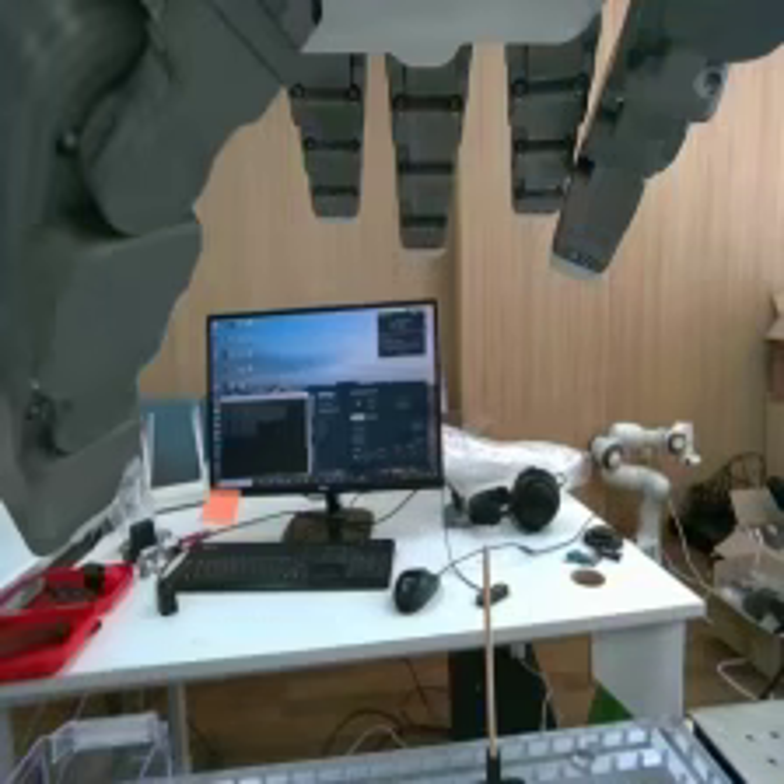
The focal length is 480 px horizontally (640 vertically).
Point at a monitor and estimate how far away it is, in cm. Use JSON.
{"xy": [327, 400], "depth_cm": 110.5}
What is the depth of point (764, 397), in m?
2.880
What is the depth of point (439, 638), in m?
0.749
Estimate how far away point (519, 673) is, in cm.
114.1
